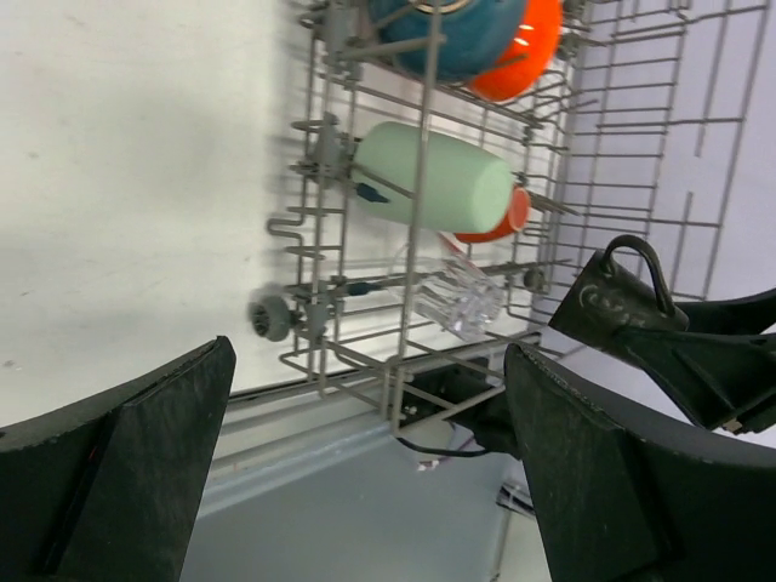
To remove the mug @ column 608, row 300 from the shot by discarding one half, left or right, which half goes?
Right.
The mug @ column 608, row 300 should sit in the middle of the final image. Adding canvas is not allowed, only trimming: which side, left or right?
Left.
